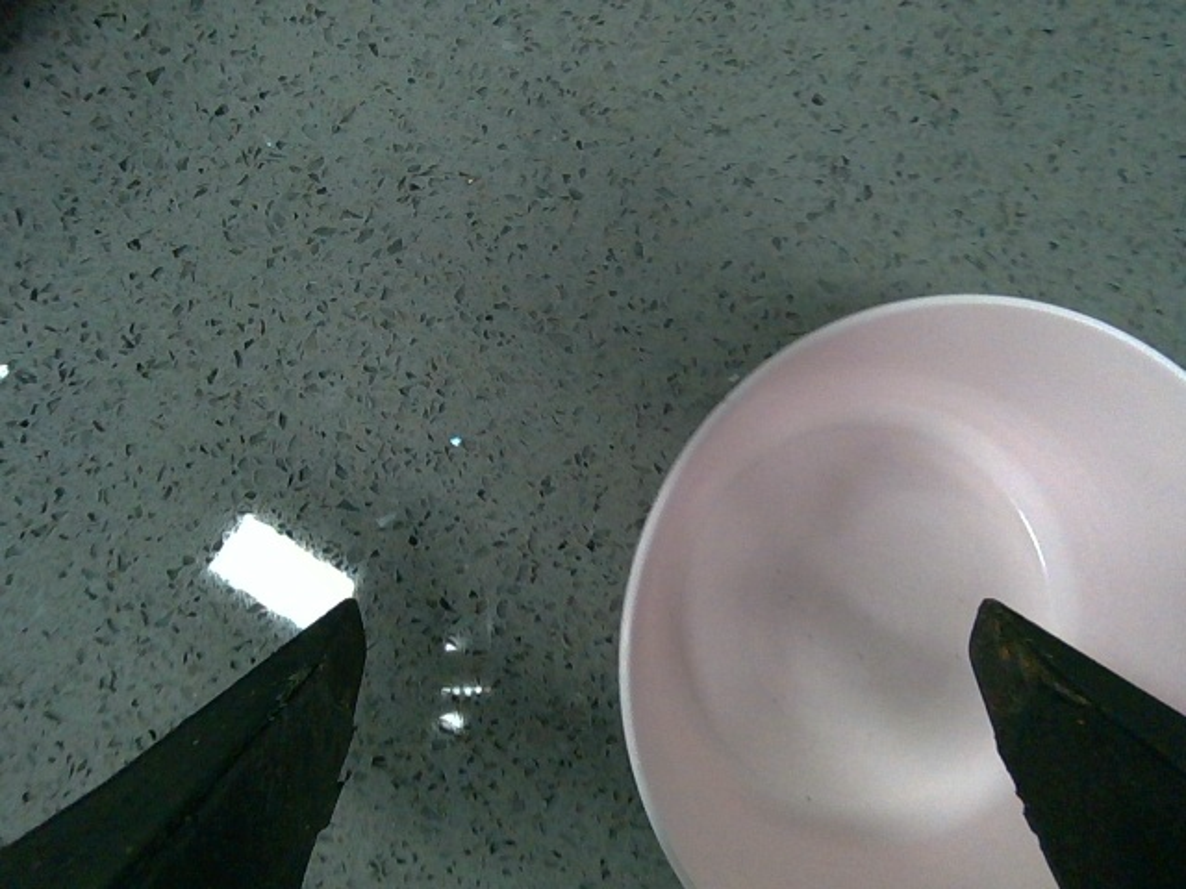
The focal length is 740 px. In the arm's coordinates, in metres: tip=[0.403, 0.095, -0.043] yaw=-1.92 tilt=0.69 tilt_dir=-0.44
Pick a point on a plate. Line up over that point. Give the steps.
Plate: at (940, 454)
Spot straight below the gripper: (641, 615)
Gap right in the image ≈ 0.068 m
Gap up in the image ≈ 0.032 m
Image right, in the arm's axes = (cos(yaw), sin(yaw)) = (cos(-1.92), sin(-1.92)) = (-0.342, -0.940)
Image up, in the arm's axes = (-sin(yaw), cos(yaw)) = (0.940, -0.342)
Move = gap right × image right + gap up × image up = 0.068 × (-0.342, -0.940) + 0.032 × (0.940, -0.342) = (0.007, -0.075) m
New position = tip + move = (0.403, 0.095) + (0.007, -0.075) = (0.410, 0.020) m
Length of the move = √(0.007² + (-0.075)²) = 0.075 m
Lined up before moving (within 0.02 m)? 0.075 ≥ 0.02, so no
